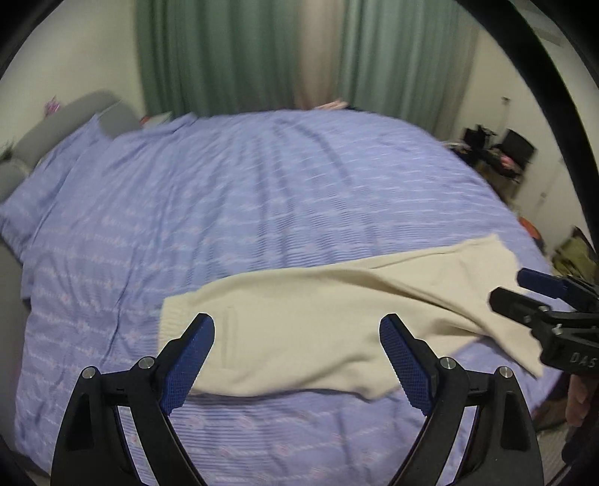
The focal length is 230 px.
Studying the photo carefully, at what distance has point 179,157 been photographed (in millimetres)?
708

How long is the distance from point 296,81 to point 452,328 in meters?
2.063

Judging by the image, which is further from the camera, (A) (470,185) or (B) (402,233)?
(A) (470,185)

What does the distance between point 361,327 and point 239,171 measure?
1.774 ft

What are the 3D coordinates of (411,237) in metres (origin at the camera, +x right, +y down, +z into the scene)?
(0.270, -0.038, 0.489)

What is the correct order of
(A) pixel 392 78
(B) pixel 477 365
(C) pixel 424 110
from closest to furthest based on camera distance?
(B) pixel 477 365, (A) pixel 392 78, (C) pixel 424 110

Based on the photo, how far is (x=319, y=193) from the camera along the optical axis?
570 millimetres

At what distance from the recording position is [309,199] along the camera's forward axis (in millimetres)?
551

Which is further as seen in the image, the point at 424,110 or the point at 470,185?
the point at 424,110

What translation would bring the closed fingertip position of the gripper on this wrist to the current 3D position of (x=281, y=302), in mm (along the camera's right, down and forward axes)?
(-21, 43, 234)

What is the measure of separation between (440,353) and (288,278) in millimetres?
299

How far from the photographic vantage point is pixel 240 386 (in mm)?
283

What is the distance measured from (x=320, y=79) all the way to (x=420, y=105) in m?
1.114

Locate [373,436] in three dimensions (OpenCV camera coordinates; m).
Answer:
(0.118, 0.274, 0.251)

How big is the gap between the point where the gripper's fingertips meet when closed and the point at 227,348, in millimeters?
236

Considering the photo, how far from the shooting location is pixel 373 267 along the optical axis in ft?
1.379

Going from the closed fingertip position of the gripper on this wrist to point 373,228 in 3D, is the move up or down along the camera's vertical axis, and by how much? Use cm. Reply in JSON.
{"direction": "up", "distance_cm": 9.2}

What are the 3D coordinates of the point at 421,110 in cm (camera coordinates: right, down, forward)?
(133.6, -152.7, 182.1)

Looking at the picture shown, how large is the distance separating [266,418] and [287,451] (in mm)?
61

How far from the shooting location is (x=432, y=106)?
177.6 centimetres

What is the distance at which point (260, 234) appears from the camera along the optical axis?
47.5cm

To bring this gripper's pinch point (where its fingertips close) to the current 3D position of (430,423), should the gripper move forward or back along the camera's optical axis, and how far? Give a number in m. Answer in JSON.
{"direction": "back", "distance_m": 0.086}

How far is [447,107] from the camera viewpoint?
5.873 feet

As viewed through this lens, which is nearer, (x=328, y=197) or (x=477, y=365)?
(x=477, y=365)

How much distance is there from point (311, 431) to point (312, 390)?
0.068m

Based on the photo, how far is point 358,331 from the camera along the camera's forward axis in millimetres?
344

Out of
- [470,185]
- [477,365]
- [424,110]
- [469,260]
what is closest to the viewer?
[477,365]
